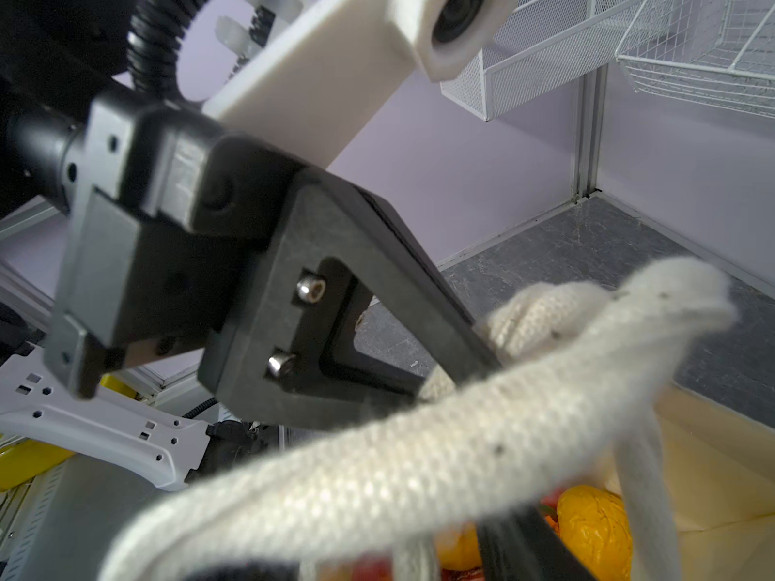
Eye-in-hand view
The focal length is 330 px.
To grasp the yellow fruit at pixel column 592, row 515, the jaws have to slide right.
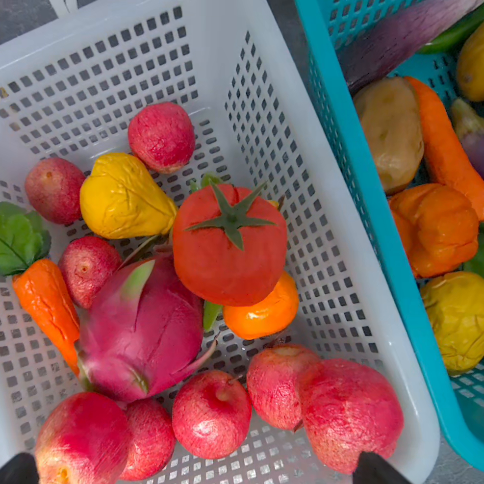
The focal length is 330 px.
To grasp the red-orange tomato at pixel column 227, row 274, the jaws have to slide right.
